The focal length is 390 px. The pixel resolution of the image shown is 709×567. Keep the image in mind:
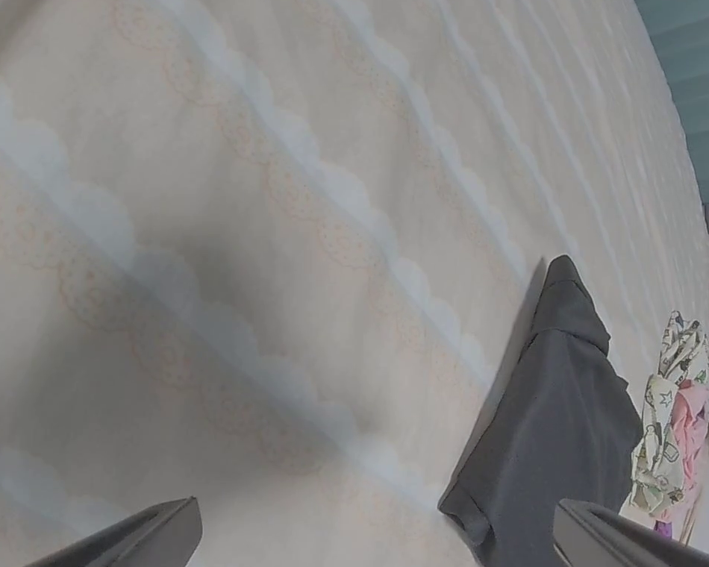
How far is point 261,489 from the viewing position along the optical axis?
0.130 meters

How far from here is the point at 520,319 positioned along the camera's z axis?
23.8 cm

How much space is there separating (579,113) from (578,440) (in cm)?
30.9

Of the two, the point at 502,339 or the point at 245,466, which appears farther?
the point at 502,339

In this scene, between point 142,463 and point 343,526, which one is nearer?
point 142,463

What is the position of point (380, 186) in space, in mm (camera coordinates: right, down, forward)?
(12, -44, 176)

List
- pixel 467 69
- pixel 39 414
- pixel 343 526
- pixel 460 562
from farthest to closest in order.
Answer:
pixel 467 69 → pixel 460 562 → pixel 343 526 → pixel 39 414

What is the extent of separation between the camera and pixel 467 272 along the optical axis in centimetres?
20.9

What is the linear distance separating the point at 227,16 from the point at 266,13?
1.9cm

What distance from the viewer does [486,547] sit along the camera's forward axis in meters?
0.185

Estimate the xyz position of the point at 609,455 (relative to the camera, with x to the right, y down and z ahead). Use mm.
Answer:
(229, 151, 284)

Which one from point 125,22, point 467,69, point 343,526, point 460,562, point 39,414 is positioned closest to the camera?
point 39,414

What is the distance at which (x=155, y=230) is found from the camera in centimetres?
11.9

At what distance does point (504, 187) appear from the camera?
238mm

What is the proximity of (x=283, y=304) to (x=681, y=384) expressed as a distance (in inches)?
24.96

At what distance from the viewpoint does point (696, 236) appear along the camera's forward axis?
2.823 feet

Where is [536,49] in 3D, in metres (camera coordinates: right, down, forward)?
(0.155, -0.208, 0.293)

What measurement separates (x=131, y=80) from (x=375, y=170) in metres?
0.106

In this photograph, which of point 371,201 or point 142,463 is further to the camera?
point 371,201

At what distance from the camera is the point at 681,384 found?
18.31 inches

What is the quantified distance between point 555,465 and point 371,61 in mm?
259

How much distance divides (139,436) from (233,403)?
34mm

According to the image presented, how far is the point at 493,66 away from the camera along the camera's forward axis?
0.245 meters
